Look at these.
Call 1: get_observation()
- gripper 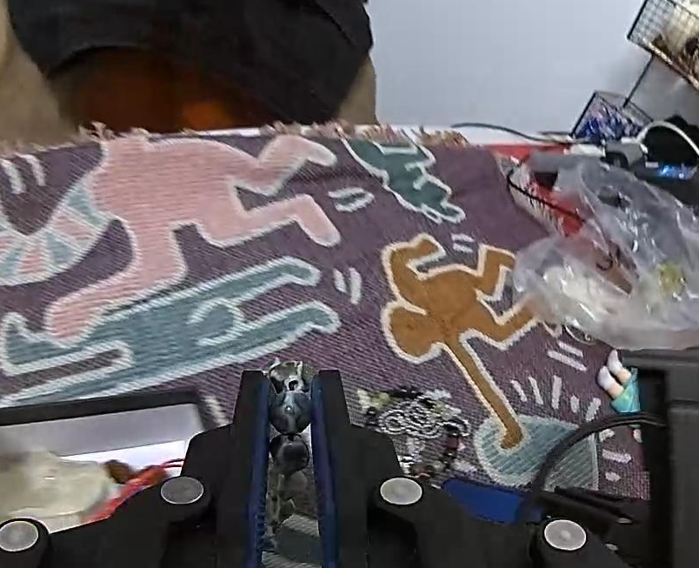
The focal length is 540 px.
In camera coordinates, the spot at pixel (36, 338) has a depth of 272 millimeters.
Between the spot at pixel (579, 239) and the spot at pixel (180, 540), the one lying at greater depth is the spot at pixel (579, 239).
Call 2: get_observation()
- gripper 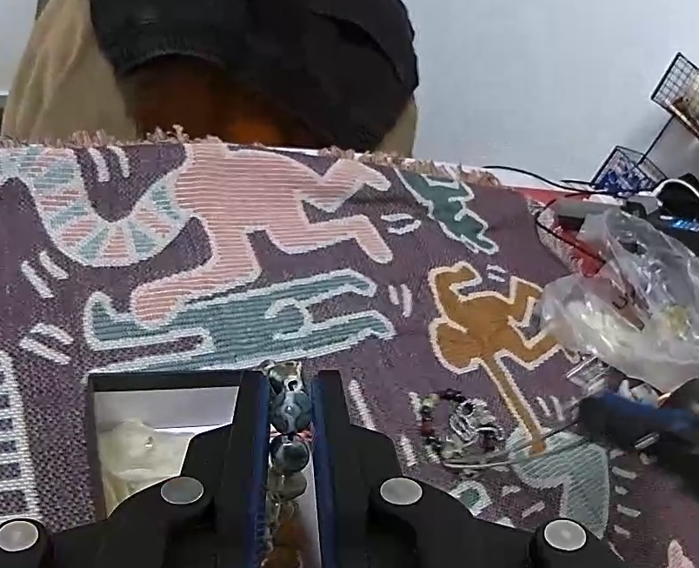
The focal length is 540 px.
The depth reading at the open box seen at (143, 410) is 246 millimeters.
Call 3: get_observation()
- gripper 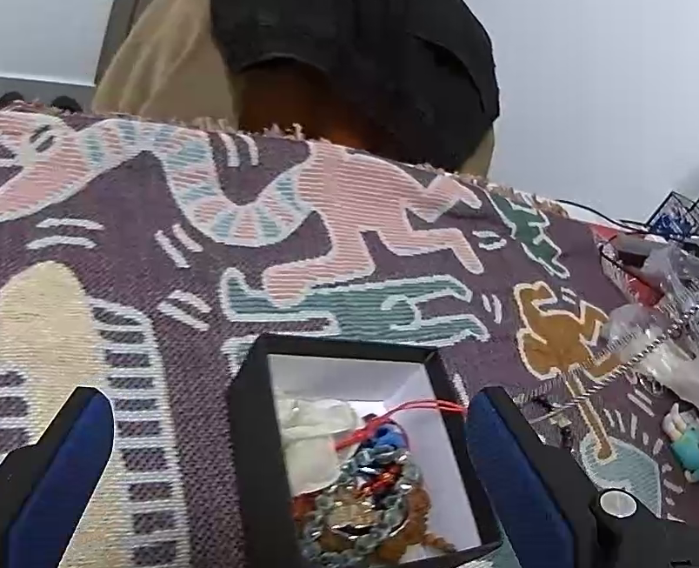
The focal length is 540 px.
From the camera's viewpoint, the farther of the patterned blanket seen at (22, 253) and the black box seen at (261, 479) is the patterned blanket.
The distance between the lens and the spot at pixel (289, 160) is 424 millimeters.
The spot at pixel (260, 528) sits 218 millimeters from the camera.
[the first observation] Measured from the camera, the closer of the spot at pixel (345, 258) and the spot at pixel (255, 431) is the spot at pixel (255, 431).
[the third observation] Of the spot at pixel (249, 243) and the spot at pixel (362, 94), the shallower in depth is the spot at pixel (249, 243).
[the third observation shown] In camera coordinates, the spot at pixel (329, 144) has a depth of 448 millimeters.
